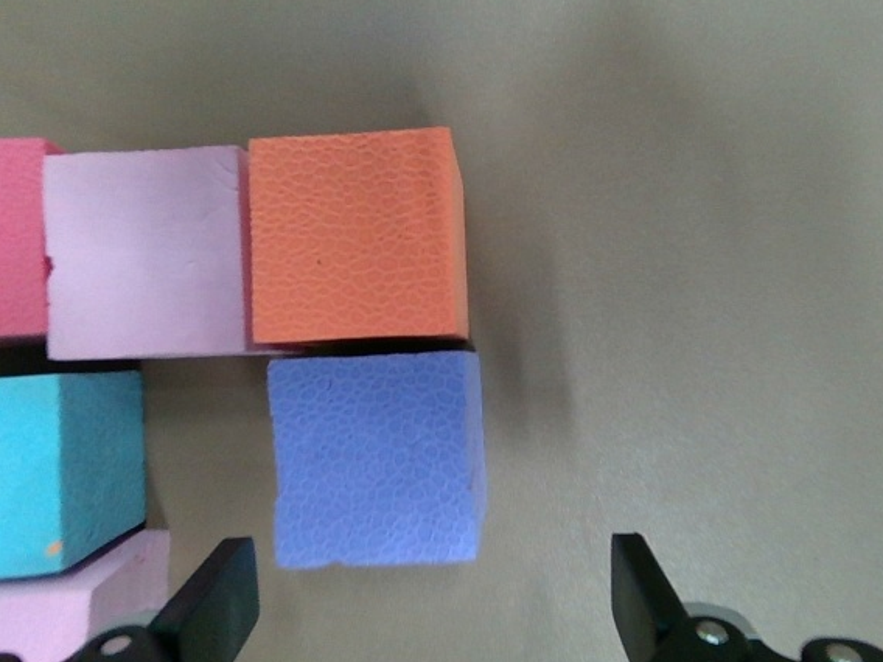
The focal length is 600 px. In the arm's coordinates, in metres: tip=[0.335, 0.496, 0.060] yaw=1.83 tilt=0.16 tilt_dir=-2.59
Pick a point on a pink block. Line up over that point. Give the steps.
Pink block: pixel (10, 261)
Where the gripper would land: (435, 544)
Gap right in the image ≈ -0.123 m
Gap up in the image ≈ 0.080 m
Image right, in the arm's axes = (cos(yaw), sin(yaw)) = (cos(1.83), sin(1.83)) = (-0.256, 0.967)
Image up, in the arm's axes = (-sin(yaw), cos(yaw)) = (-0.967, -0.256)
Move = gap right × image right + gap up × image up = -0.123 × (-0.256, 0.967) + 0.080 × (-0.967, -0.256) = (-0.046, -0.139) m
Goal = tip + move = (0.335, 0.496) + (-0.046, -0.139) = (0.289, 0.357) m
Length of the move = √((-0.046)² + (-0.139)²) = 0.146 m
Lined up already (within 0.02 m)? 0.146 ≥ 0.02, so no
